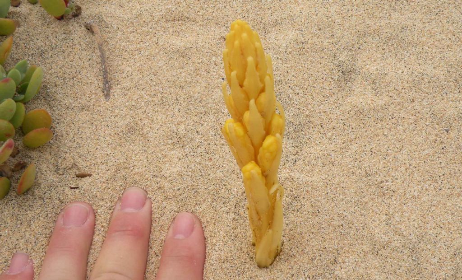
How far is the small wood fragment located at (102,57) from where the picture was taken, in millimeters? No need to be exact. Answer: about 218 millimeters
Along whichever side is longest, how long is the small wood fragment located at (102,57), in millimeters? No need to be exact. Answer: about 29 millimeters
